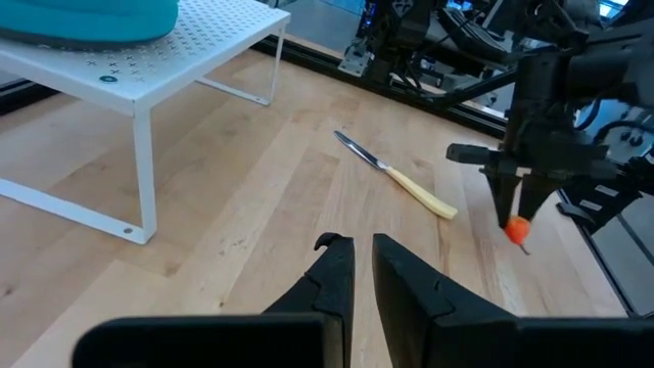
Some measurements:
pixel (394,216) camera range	396 mm.
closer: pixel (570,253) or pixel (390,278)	Pixel (390,278).
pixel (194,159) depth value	373 mm.
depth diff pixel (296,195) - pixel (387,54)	-282 mm.
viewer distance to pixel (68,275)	236 mm.
